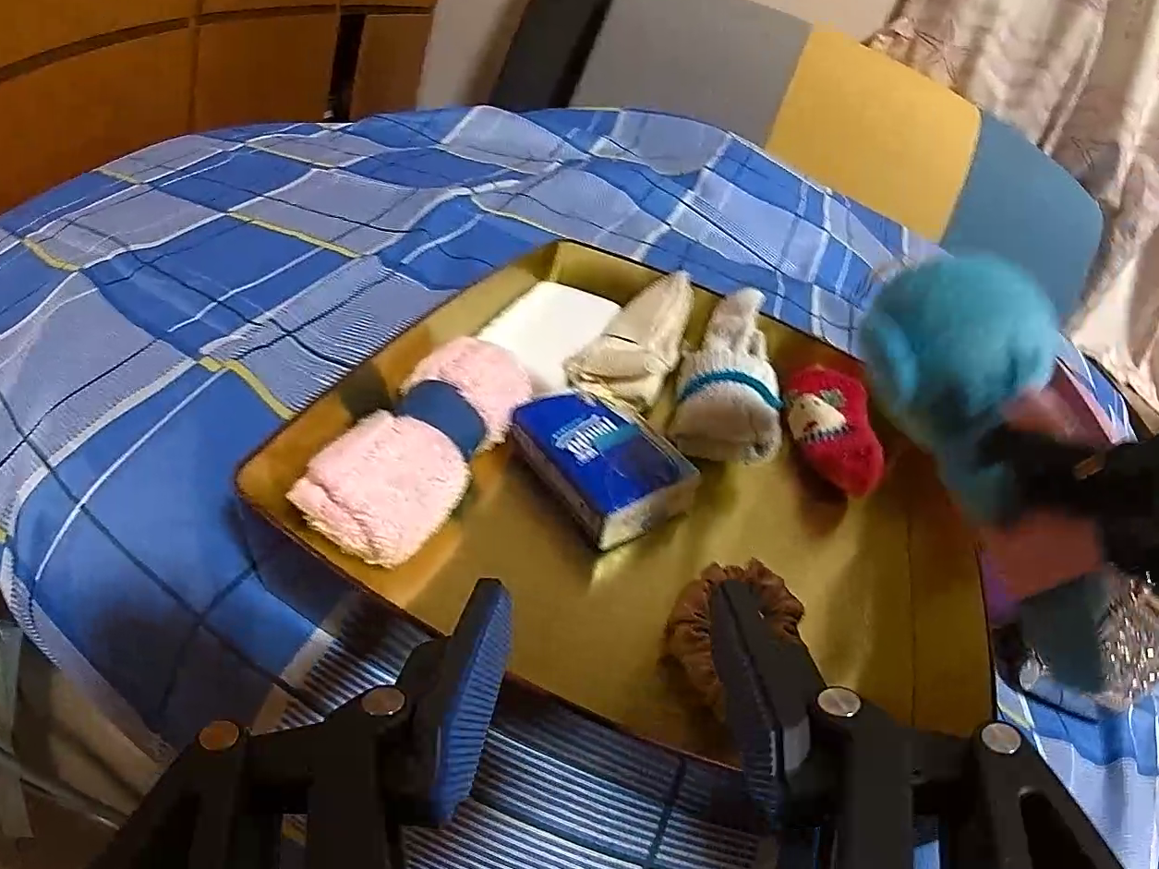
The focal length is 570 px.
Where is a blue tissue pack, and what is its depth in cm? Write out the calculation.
Pixel: (603, 465)
Endpoints: (551, 394), (659, 525)
Span in pixels = √((659 − 551)² + (525 − 394)²) = 170 px
Real span ≈ 7.5 cm
Depth = focal length × real span / span in pixels = 570 × 7.5 / 170 = 25.1 cm
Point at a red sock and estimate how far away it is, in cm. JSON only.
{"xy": [834, 428], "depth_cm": 30.5}
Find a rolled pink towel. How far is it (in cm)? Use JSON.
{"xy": [400, 470], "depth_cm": 19.2}
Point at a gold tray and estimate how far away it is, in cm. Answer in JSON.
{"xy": [815, 562], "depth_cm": 26.0}
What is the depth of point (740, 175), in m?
0.68
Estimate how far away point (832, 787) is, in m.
0.06
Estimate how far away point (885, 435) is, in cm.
34.4
